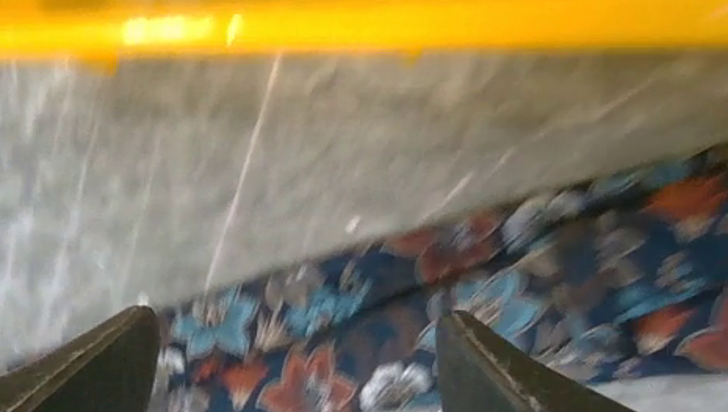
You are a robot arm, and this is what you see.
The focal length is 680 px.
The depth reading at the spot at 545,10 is 16.4 cm.
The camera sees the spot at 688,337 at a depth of 21.2 cm.
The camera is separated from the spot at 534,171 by 22.9 cm.
